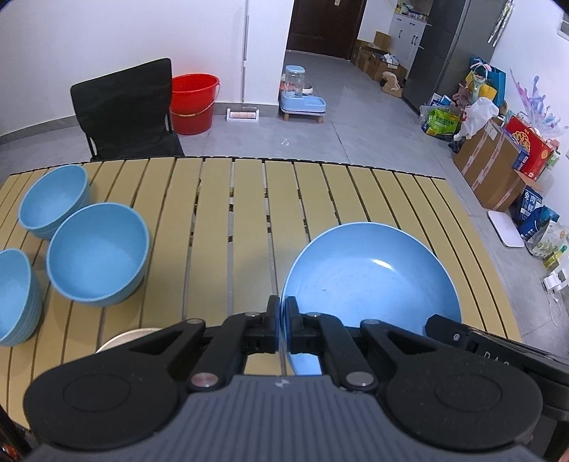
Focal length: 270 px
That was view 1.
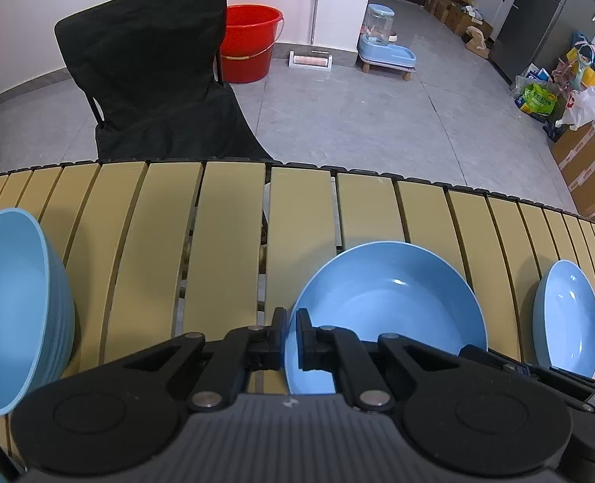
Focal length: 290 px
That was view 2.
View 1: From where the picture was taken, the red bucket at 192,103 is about 1206mm away.
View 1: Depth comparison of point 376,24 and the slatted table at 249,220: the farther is point 376,24.
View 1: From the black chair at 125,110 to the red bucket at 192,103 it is 581mm.
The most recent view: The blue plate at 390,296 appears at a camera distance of 198mm.
